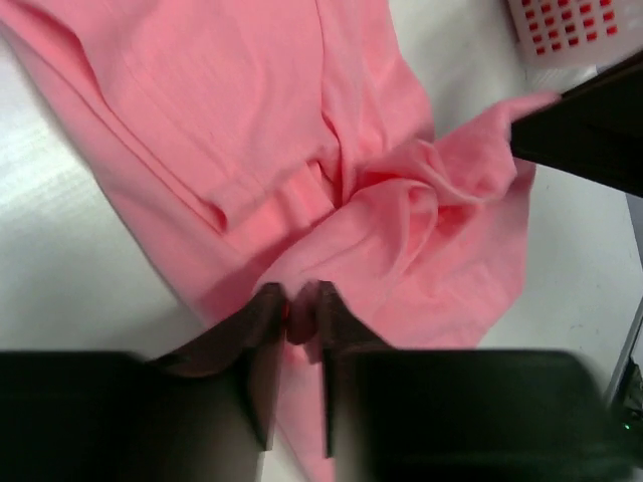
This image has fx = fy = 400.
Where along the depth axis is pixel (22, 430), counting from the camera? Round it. around 3 centimetres
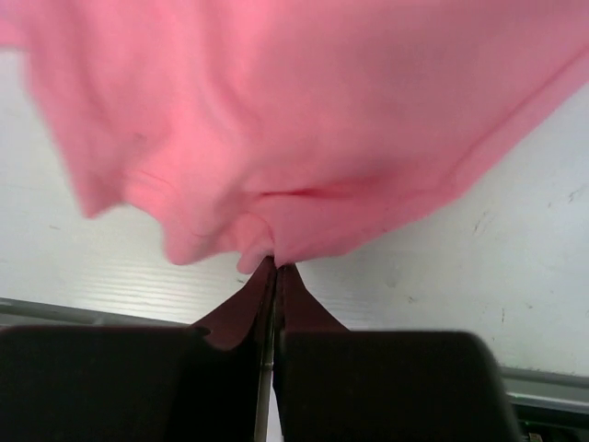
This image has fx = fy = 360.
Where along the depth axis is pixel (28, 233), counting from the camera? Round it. around 20 centimetres
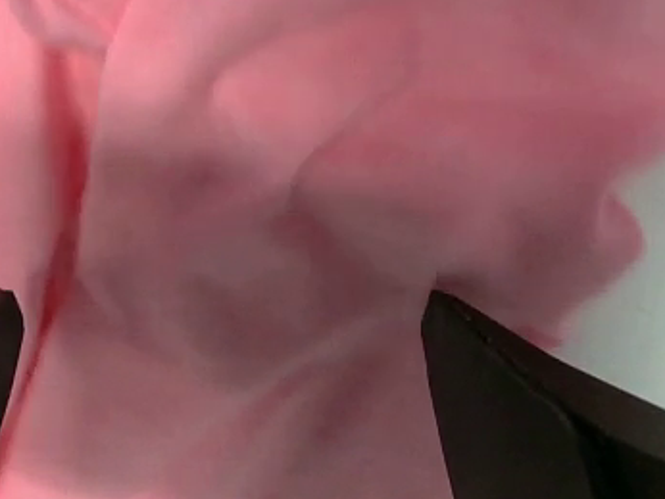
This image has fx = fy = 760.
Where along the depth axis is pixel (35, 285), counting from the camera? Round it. around 16 centimetres
